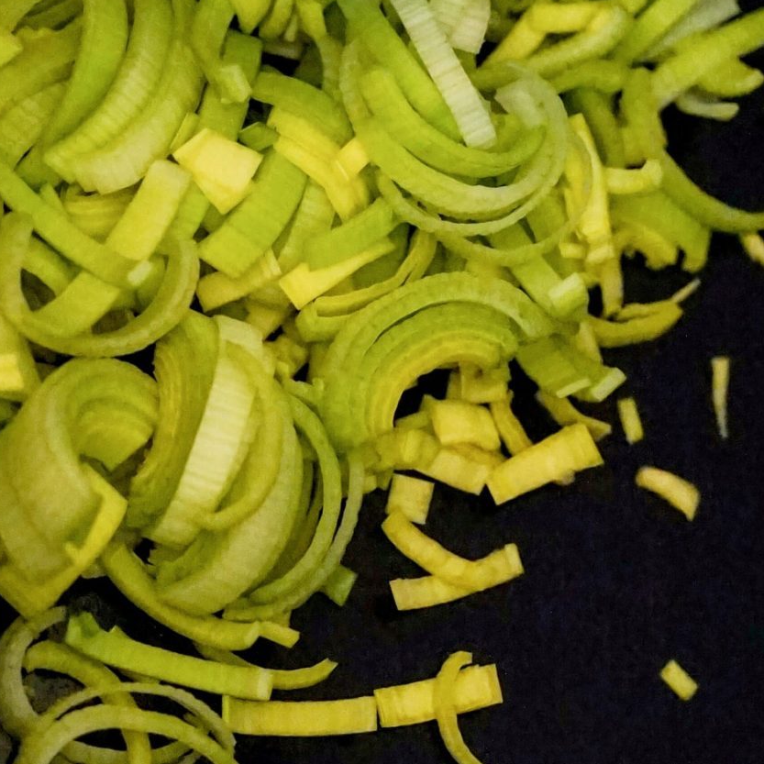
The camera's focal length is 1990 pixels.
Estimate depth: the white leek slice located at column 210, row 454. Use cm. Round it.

around 33 cm

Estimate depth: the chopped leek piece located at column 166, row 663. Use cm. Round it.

around 33 cm

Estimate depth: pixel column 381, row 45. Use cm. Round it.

around 34 cm

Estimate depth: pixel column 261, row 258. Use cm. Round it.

around 34 cm

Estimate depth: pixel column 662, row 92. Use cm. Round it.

around 37 cm

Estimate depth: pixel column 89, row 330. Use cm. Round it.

around 34 cm

